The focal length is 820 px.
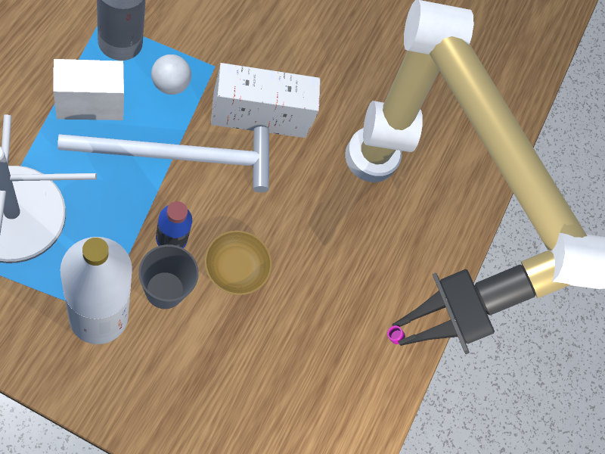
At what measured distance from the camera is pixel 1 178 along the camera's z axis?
3.680ft

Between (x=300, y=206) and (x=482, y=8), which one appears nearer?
(x=300, y=206)

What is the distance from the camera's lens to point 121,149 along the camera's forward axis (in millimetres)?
1330

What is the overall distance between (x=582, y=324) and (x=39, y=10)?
5.503ft

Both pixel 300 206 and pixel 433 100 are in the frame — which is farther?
pixel 433 100

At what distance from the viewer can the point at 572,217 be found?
111.0 cm

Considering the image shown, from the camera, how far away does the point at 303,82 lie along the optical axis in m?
1.358

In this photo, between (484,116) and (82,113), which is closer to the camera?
(484,116)

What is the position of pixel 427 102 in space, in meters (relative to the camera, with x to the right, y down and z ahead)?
(0.231, -0.229, 1.518)

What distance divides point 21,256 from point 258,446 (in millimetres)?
458

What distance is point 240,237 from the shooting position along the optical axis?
132.9 centimetres

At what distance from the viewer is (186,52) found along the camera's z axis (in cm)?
144.6

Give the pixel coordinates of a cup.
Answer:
(168, 275)

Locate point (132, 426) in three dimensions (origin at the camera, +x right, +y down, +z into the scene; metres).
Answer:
(-0.249, 0.292, 1.207)

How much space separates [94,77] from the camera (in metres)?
1.287

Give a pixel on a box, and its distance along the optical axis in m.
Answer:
(265,100), 1.331 m

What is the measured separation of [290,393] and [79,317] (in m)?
0.354

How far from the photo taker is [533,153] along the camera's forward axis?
3.685ft

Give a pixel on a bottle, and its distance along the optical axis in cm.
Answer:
(174, 225), 122.3 cm

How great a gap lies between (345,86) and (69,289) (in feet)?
2.246
